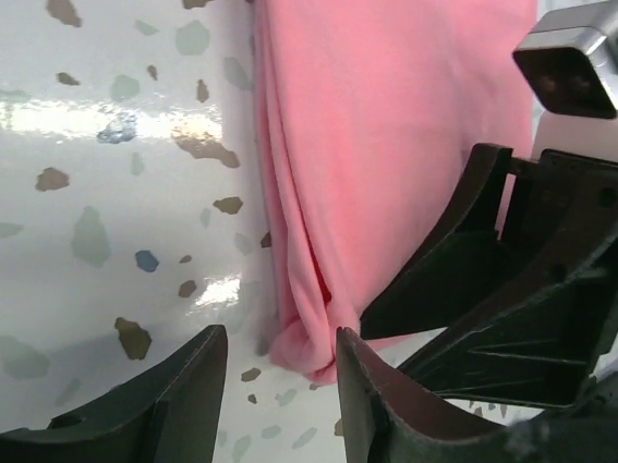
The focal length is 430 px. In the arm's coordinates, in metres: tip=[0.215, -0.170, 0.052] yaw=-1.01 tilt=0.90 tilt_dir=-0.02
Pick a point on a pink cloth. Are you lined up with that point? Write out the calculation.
Pink cloth: pixel (377, 93)
Where the gripper would land if lowered straight down: (221, 308)
Offset right in the image ≈ 0.083 m
Offset up in the image ≈ 0.102 m
Image right, in the arm's axes = (cos(yaw), sin(yaw)) = (cos(-1.01), sin(-1.01)) = (0.532, -0.847)
Image up, in the arm's axes = (-sin(yaw), cos(yaw)) = (0.847, 0.532)
Move = offset right × image right + offset up × image up = 0.083 × (0.532, -0.847) + 0.102 × (0.847, 0.532) = (0.131, -0.016) m
Target = tip + move = (0.215, -0.170) + (0.131, -0.016) = (0.346, -0.186) m
Distance to move = √(0.131² + (-0.016)²) = 0.132 m
Lined up (within 0.02 m)? 0.132 ≥ 0.02, so no
